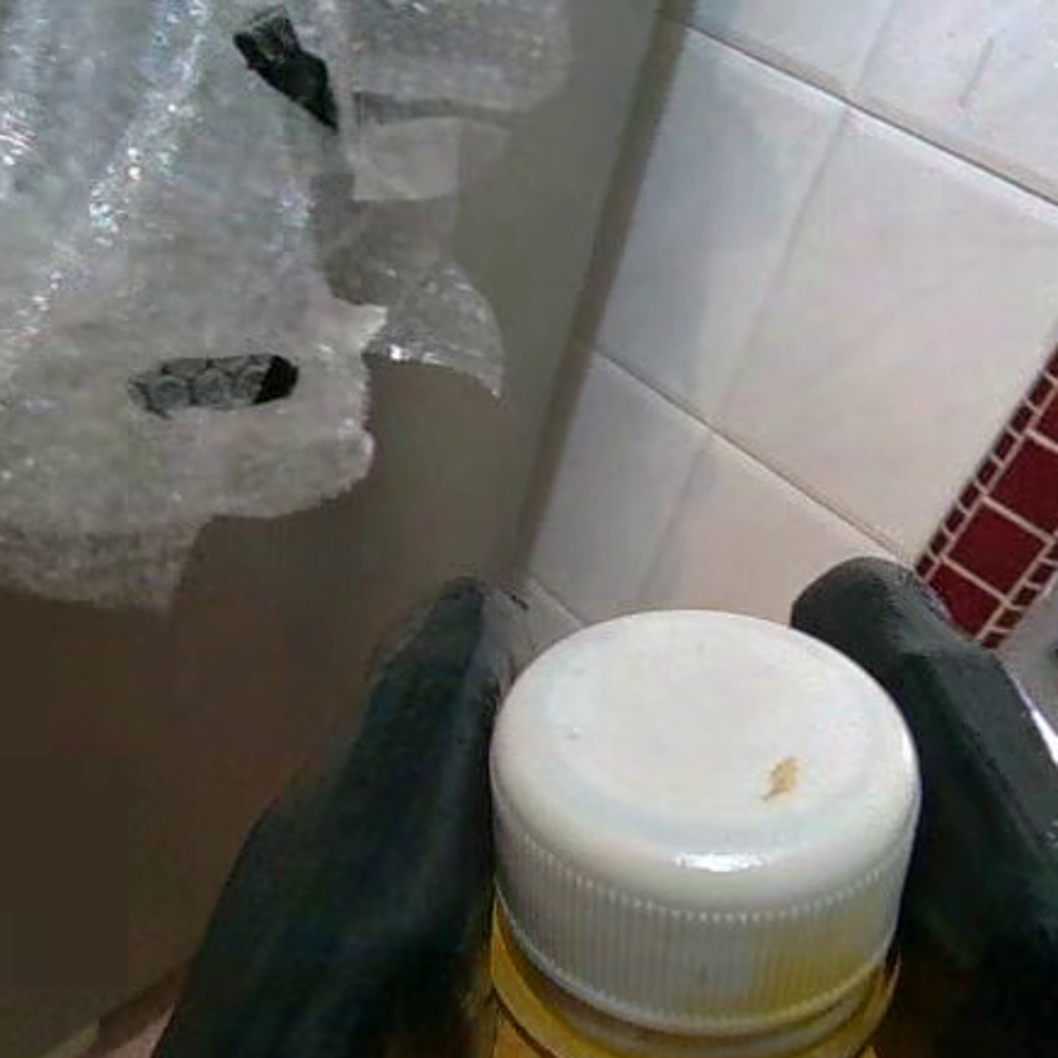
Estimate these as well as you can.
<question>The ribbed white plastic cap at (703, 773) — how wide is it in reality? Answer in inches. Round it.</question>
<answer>The ribbed white plastic cap at (703, 773): about 1 in.</answer>
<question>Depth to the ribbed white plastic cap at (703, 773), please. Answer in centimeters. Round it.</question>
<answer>Its depth is about 6 cm.</answer>
